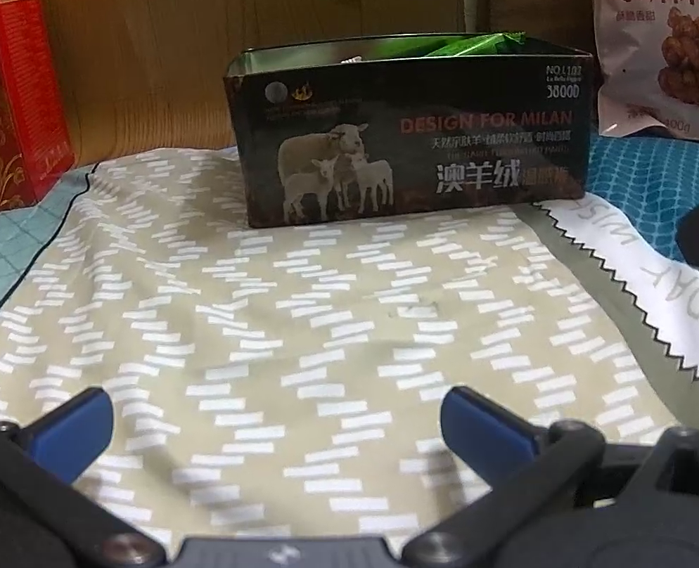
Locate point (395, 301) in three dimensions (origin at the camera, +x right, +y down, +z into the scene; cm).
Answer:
(1.9, 0.7, 20.9)

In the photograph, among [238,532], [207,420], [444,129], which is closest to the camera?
[238,532]

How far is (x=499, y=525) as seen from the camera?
0.215ft

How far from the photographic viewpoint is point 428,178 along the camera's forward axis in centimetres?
26.8

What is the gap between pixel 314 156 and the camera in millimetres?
254

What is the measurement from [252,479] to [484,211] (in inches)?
7.56

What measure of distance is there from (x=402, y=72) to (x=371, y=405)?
158mm

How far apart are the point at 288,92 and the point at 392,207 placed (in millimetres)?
82

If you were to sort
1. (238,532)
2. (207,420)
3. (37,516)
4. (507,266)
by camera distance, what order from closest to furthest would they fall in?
1. (37,516)
2. (238,532)
3. (207,420)
4. (507,266)

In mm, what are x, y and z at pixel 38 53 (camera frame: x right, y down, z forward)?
(-238, -180, 325)

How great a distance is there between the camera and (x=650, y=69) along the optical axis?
13.77 inches

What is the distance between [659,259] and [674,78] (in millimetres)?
226

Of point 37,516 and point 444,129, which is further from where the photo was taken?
point 444,129

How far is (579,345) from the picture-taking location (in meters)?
0.182

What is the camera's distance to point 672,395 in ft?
0.517

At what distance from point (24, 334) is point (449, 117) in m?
0.226

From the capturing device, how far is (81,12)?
347 mm

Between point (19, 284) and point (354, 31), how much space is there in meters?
0.326

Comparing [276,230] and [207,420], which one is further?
[276,230]

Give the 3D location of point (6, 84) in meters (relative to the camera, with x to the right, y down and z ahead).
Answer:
(-0.228, -0.136, 0.278)

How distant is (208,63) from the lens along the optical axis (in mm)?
397

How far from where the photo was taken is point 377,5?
15.32 inches
